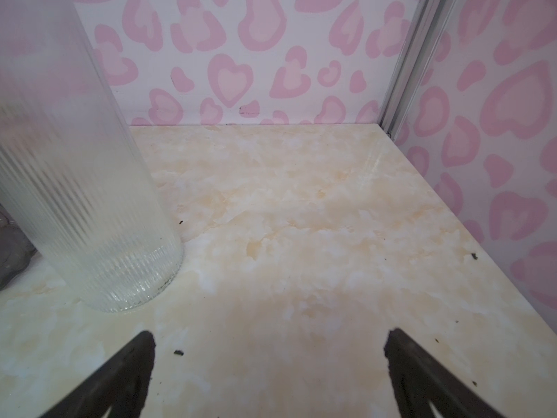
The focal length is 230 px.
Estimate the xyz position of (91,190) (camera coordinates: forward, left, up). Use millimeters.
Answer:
(117, 97, 9)

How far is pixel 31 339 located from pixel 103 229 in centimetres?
11.2

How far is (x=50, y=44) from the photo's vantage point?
0.085m

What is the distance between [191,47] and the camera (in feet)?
1.135

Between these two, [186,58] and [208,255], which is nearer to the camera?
[208,255]

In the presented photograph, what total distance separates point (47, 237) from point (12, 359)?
10.2 centimetres

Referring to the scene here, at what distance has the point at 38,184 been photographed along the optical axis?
0.337 ft

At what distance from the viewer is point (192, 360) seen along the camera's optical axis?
0.161 meters

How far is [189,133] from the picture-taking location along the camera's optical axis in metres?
0.364

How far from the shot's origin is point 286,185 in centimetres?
29.8

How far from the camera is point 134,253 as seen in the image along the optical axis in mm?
157

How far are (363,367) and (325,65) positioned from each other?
0.396 metres

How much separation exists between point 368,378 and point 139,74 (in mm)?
458

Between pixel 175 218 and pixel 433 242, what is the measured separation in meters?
0.275

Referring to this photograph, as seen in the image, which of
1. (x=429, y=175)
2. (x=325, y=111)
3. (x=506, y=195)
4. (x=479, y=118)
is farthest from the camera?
(x=325, y=111)

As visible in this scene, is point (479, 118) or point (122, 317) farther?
point (479, 118)

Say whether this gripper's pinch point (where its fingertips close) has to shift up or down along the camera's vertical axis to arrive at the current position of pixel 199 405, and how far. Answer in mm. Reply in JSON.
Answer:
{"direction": "down", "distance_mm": 66}

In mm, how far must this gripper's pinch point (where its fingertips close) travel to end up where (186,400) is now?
99

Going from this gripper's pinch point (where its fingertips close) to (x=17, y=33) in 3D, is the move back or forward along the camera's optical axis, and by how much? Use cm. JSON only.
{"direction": "back", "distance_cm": 1.7}

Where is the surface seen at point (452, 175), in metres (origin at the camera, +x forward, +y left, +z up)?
(0.352, -0.253, 0.046)

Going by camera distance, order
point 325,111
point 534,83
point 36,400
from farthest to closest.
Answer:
point 325,111
point 534,83
point 36,400

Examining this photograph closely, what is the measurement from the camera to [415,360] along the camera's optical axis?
0.078 m

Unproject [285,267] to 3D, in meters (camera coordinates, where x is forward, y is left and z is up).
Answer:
(0.218, -0.006, -0.051)

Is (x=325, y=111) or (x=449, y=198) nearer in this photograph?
(x=449, y=198)

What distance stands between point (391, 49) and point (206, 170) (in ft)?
1.150

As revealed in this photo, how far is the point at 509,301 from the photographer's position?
21.4 cm

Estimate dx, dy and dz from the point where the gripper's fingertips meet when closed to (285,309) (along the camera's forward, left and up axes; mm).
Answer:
(98, -10, -27)
